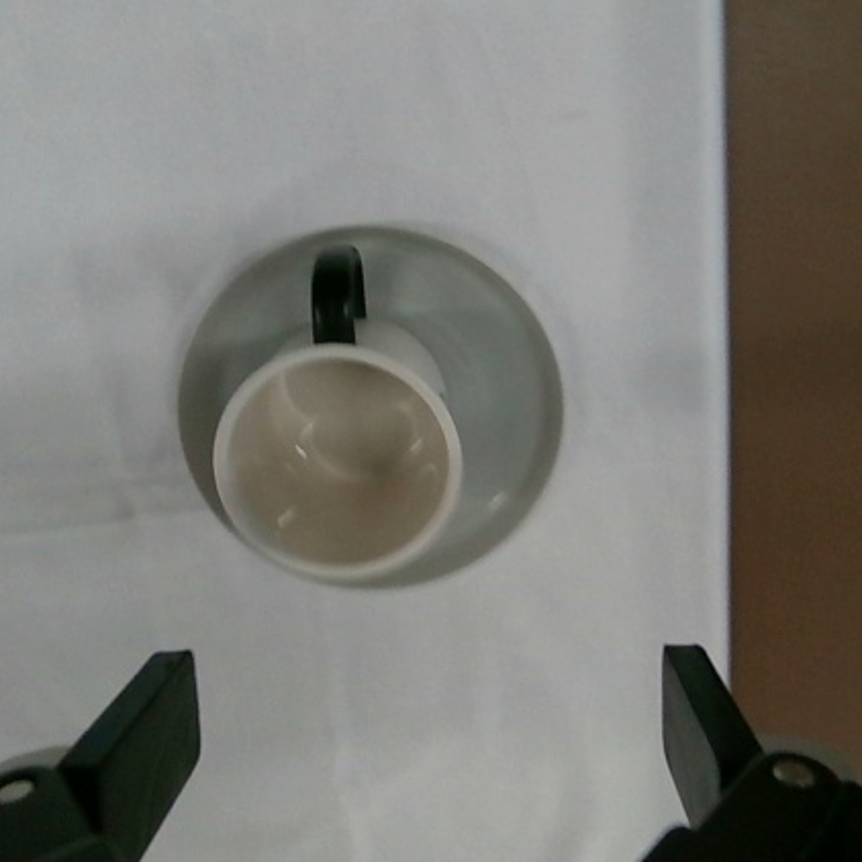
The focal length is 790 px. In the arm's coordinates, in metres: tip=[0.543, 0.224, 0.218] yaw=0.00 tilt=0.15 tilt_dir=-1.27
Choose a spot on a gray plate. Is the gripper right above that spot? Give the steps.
Gray plate: pixel (511, 391)
Going straight down, the gripper lands at: (433, 408)
Error right in the picture ≈ 0.037 m
Error up in the picture ≈ -0.006 m, ignoring height (the point only appears above the landing spot because of the viewpoint)
Picture right, in the arm's axes = (cos(yaw), sin(yaw)) = (cos(0.00), sin(0.00)) = (1.000, 0.000)
Picture up, in the arm's axes = (-sin(yaw), cos(yaw)) = (0.000, 1.000)
Move = error right × picture right + error up × picture up = 0.037 × (1.000, 0.000) + (-0.006) × (0.000, 1.000) = (0.037, -0.006) m
New position = tip + move = (0.543, 0.224) + (0.037, -0.006) = (0.580, 0.218) m
Length of the move = √(0.037² + (-0.006)²) = 0.037 m
Lined up (within 0.02 m)? 0.037 ≥ 0.02, so no
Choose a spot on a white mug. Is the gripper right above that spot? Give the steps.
White mug: pixel (333, 462)
Going straight down, the gripper lands at: (433, 408)
Error right in the picture ≈ -0.049 m
Error up in the picture ≈ -0.040 m
Picture right, in the arm's axes = (cos(yaw), sin(yaw)) = (cos(0.00), sin(0.00)) = (1.000, 0.000)
Picture up, in the arm's axes = (-sin(yaw), cos(yaw)) = (0.000, 1.000)
Move = error right × picture right + error up × picture up = -0.049 × (1.000, 0.000) + (-0.040) × (0.000, 1.000) = (-0.049, -0.040) m
New position = tip + move = (0.543, 0.224) + (-0.049, -0.040) = (0.494, 0.184) m
Length of the move = √((-0.049)² + (-0.040)²) = 0.063 m
Lined up (within 0.02 m)? 0.063 ≥ 0.02, so no
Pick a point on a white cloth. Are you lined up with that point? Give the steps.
White cloth: pixel (272, 68)
Going straight down, the gripper lands at: (433, 408)
Error right in the picture ≈ -0.066 m
Error up in the picture ≈ 0.141 m
Picture right, in the arm's axes = (cos(yaw), sin(yaw)) = (cos(0.00), sin(0.00)) = (1.000, 0.000)
Picture up, in the arm's axes = (-sin(yaw), cos(yaw)) = (0.000, 1.000)
Move = error right × picture right + error up × picture up = -0.066 × (1.000, 0.000) + 0.141 × (0.000, 1.000) = (-0.066, 0.141) m
New position = tip + move = (0.543, 0.224) + (-0.066, 0.141) = (0.477, 0.365) m
Length of the move = √((-0.066)² + 0.141²) = 0.156 m
Lined up (within 0.02 m)? 0.156 ≥ 0.02, so no
